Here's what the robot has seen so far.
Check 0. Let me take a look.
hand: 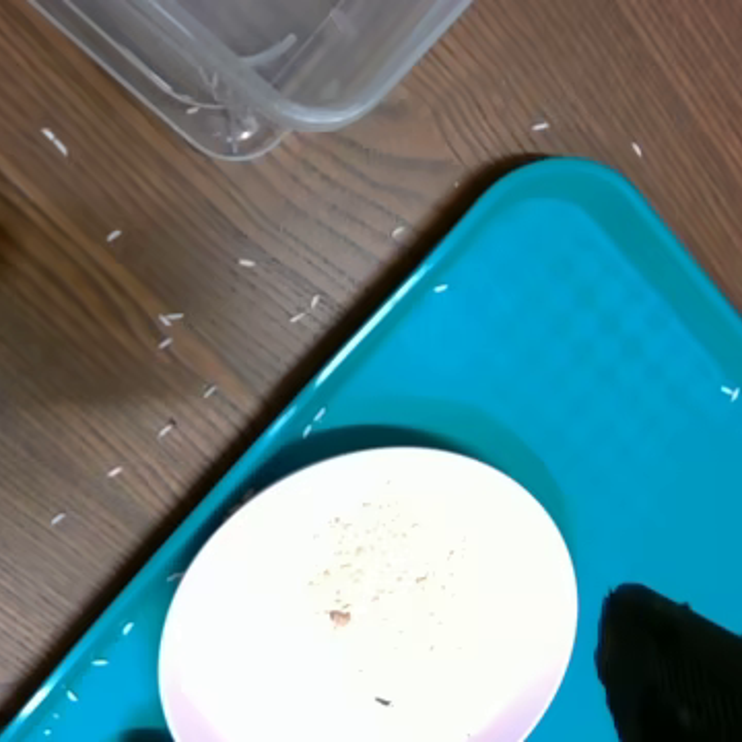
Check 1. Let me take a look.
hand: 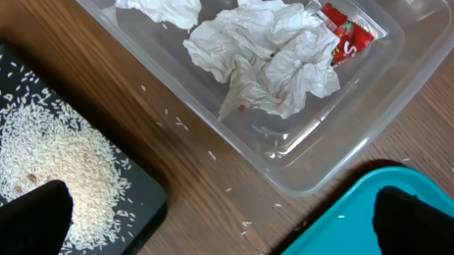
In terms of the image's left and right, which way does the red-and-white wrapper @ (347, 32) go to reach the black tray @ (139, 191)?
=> Left.
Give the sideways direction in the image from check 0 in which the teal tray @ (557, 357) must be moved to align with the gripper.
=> Left.
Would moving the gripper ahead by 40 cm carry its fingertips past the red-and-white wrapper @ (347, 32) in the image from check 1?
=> Yes.
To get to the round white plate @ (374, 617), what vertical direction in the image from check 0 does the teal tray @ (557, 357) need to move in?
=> Down.
